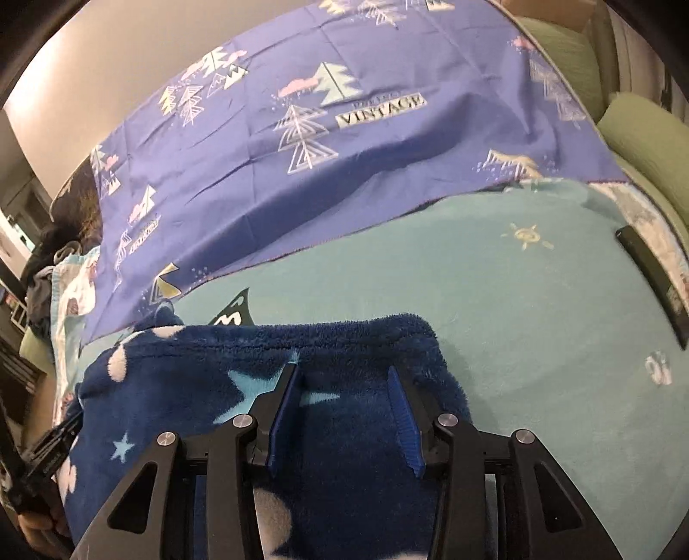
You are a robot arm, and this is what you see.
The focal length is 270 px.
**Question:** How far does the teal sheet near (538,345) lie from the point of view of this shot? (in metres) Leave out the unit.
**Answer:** 0.127

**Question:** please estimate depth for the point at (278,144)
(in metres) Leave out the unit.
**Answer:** 0.397

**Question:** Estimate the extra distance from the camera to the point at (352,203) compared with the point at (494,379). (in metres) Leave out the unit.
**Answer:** 0.232

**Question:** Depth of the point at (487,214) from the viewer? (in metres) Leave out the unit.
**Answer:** 0.219

